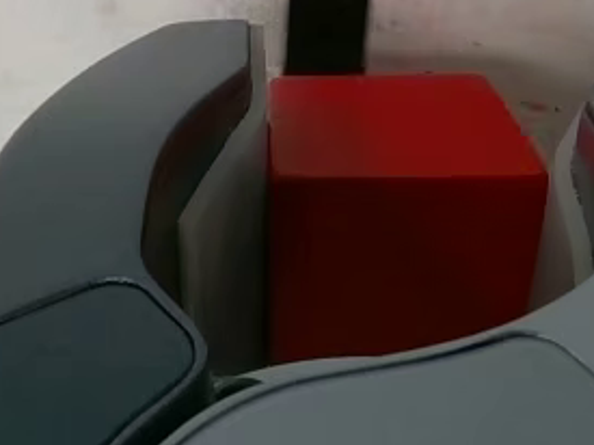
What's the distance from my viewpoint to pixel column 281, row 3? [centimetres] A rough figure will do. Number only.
18
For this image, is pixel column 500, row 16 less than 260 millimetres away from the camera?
Yes
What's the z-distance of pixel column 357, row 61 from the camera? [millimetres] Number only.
181
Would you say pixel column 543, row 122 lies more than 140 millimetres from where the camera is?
Yes
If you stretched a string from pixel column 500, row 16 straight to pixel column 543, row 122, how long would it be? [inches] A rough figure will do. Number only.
1
